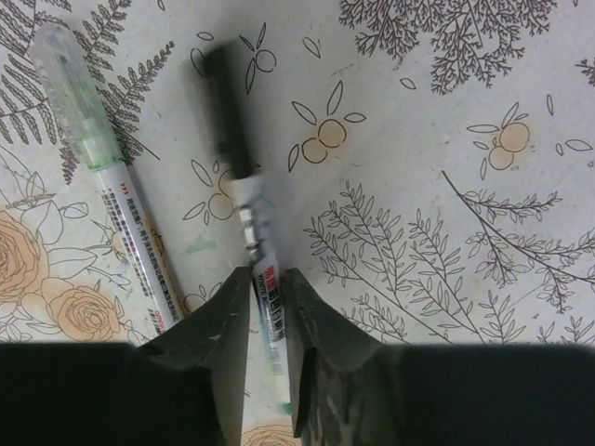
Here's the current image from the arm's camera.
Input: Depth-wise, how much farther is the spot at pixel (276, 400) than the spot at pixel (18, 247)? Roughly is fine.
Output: 27 mm
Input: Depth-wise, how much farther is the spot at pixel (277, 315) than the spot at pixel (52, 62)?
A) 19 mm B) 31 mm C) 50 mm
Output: B)
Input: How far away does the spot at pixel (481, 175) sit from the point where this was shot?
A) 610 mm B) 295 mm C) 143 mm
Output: C)
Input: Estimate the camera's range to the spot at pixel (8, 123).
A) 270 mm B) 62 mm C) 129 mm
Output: C)
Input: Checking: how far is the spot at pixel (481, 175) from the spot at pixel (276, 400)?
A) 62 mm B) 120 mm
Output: B)
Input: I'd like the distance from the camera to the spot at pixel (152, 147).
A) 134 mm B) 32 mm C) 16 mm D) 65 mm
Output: A)
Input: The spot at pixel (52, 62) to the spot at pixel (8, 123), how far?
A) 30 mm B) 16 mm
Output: A)
